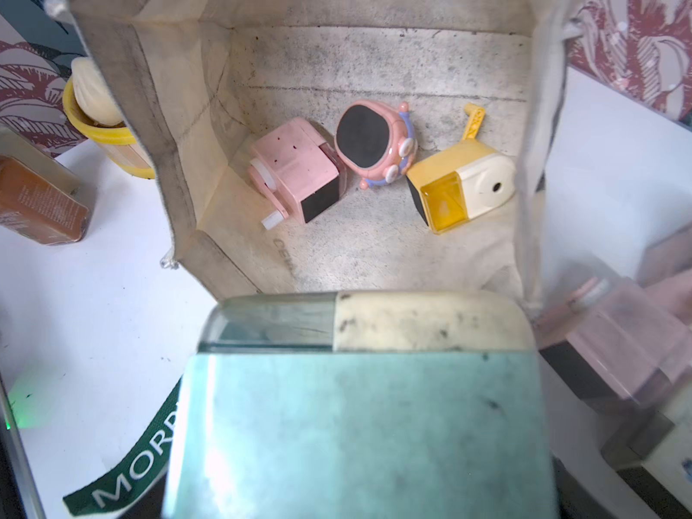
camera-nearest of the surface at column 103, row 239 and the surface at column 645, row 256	the surface at column 645, row 256
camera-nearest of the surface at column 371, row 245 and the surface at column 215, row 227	the surface at column 215, row 227
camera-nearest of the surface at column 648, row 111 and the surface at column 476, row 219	the surface at column 476, row 219
